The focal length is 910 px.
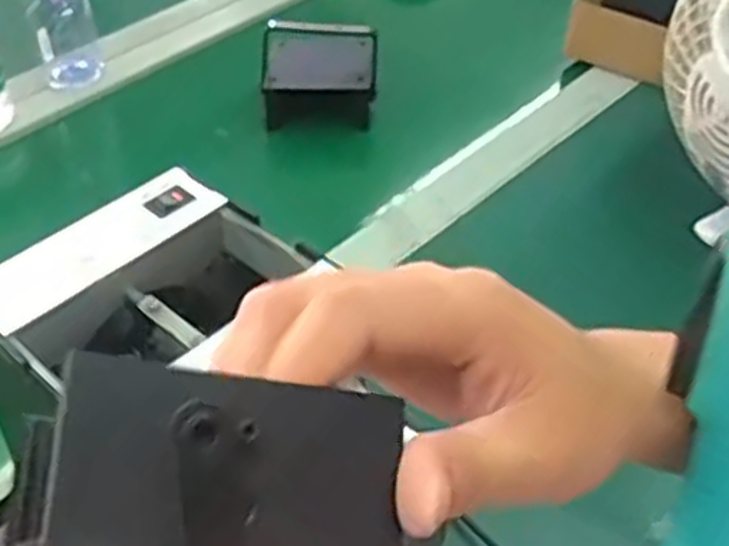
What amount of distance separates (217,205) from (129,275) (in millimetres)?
54

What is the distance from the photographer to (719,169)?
592 millimetres

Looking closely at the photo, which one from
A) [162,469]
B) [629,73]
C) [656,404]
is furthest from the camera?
[629,73]

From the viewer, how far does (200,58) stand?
2.781 ft

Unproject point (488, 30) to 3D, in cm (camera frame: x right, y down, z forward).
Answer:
(16.2, -32.0, 121.7)

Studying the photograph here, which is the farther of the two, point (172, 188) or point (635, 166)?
point (635, 166)

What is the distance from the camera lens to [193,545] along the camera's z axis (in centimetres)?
18.3

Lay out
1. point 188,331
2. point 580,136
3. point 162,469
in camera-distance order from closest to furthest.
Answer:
point 162,469, point 188,331, point 580,136

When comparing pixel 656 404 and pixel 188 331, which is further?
pixel 188 331

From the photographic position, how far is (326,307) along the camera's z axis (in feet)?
0.707

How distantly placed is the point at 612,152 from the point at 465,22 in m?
0.546

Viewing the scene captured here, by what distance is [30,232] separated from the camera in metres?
0.859

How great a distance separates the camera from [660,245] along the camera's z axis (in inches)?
28.65

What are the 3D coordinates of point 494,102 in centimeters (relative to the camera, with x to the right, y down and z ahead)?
(17.3, -23.0, 124.0)

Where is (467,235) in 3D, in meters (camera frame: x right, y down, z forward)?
(0.083, -0.031, 0.754)

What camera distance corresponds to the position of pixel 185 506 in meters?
0.184

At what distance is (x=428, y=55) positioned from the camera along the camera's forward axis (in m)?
1.182

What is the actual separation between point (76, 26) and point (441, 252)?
0.375m

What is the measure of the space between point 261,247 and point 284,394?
8.38 inches

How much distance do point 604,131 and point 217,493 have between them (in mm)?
590

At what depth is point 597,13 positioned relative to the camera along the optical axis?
795 millimetres

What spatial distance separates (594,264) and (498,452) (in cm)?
54.5

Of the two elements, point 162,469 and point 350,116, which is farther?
point 350,116
